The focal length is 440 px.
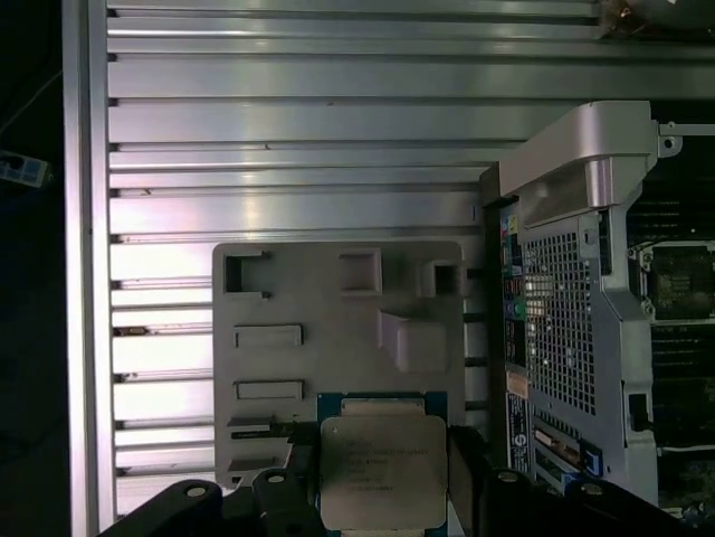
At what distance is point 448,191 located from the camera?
40.2 cm

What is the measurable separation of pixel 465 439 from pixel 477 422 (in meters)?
0.28

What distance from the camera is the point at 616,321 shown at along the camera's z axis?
0.775 ft

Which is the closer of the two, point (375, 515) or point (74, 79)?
point (375, 515)

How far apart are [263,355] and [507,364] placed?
0.21m

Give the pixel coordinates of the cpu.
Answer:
(380, 471)

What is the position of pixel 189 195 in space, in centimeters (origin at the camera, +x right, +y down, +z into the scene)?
(-14.5, -6.9, 38.5)

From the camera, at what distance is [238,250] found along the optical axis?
0.35 metres

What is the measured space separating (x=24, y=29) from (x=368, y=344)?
4.534ft

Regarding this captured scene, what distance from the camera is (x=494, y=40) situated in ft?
1.34

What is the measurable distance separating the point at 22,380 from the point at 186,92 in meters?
1.14

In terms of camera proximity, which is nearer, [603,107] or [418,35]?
[603,107]

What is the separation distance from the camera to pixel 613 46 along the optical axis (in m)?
0.42

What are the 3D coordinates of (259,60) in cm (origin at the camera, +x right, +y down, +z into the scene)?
(-8.6, -19.1, 39.2)

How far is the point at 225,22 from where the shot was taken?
0.39m

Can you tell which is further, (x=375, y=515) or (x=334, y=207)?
(x=334, y=207)

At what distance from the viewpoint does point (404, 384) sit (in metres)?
0.39

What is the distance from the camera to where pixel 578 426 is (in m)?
0.28
